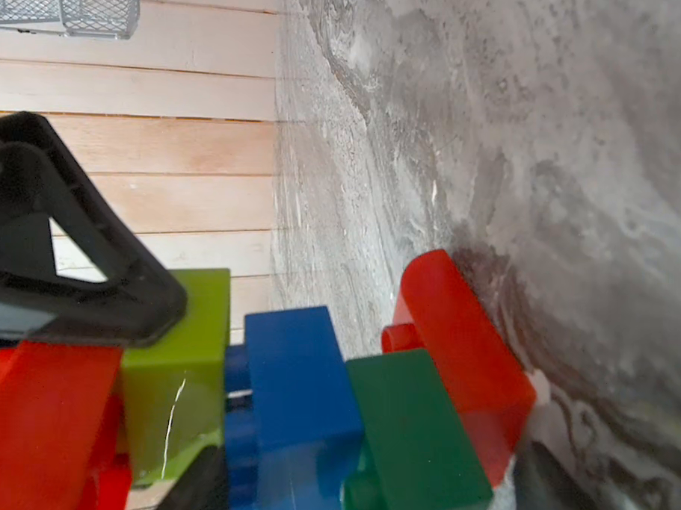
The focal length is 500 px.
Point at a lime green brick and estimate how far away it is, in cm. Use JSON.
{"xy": [174, 398], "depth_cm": 9.5}
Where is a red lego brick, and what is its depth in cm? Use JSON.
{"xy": [442, 320], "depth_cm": 11.8}
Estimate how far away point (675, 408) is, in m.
0.072
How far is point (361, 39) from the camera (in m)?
0.224
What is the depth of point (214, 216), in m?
0.622
